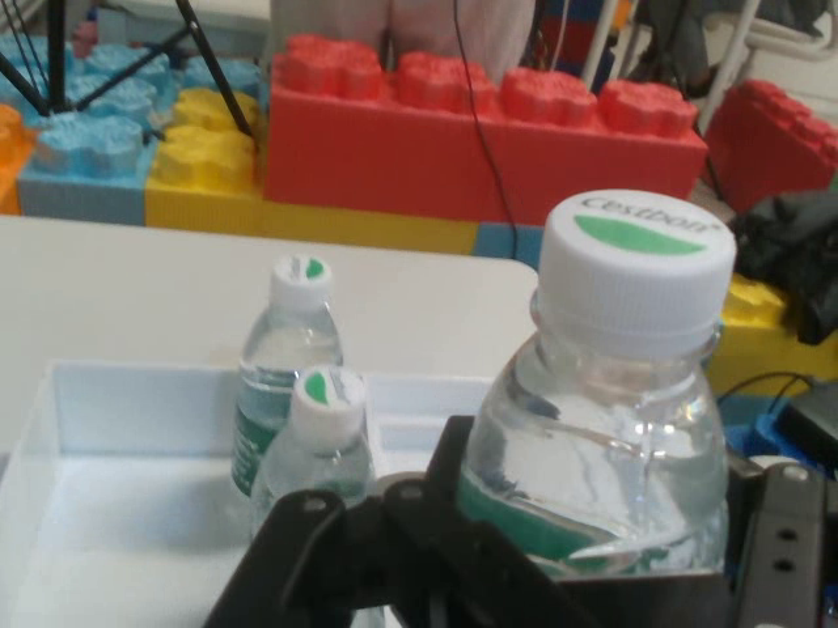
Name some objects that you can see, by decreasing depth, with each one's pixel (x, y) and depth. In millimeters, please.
1. red toy block: [764, 143]; 2409 mm
2. yellow toy block: [758, 336]; 1328 mm
3. black bag: [788, 242]; 1320 mm
4. blue toy block: [242, 76]; 1309 mm
5. blue toy block: [105, 60]; 1251 mm
6. yellow toy block: [203, 107]; 1172 mm
7. blue toy block: [492, 240]; 1141 mm
8. black tripod: [56, 101]; 1069 mm
9. yellow toy block: [169, 207]; 1036 mm
10. yellow toy block: [16, 143]; 1035 mm
11. red toy block: [346, 132]; 1014 mm
12. blue toy block: [81, 166]; 1012 mm
13. white plastic tray: [118, 509]; 497 mm

